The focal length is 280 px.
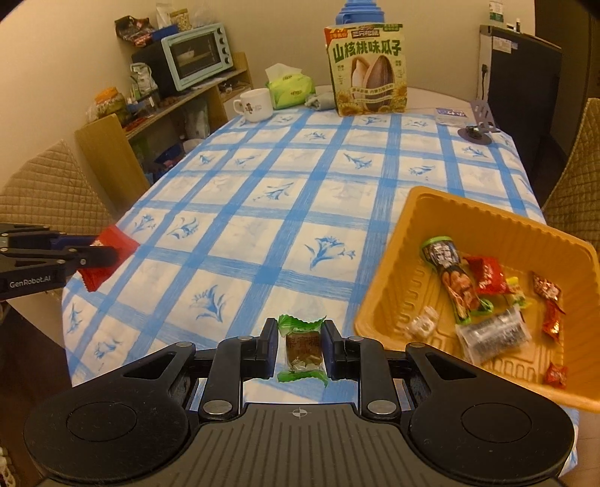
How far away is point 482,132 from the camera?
1.554ft

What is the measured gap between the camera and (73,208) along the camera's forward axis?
824 mm

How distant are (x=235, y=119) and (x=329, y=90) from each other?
0.32 m

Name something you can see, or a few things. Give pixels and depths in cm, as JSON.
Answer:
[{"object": "orange tray", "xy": [405, 240], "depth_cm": 27.4}, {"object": "green-wrapped candy", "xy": [302, 348], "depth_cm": 12.3}]

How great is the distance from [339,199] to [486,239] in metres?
0.23

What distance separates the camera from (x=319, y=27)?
1021 millimetres

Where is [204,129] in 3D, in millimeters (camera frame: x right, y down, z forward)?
(-496, -682, 1308)

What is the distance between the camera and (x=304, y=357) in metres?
0.12

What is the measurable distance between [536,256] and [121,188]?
1.37m

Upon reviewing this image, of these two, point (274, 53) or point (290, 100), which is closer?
point (290, 100)

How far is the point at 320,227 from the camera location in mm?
389

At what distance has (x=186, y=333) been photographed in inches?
12.09

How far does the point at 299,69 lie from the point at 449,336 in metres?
0.84

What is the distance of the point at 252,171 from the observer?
1.730ft

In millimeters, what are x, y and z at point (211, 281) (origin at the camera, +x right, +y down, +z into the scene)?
(-115, 30, 355)

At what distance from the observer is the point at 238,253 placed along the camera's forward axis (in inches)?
14.99

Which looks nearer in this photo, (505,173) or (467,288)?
(467,288)

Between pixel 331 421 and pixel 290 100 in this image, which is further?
pixel 290 100
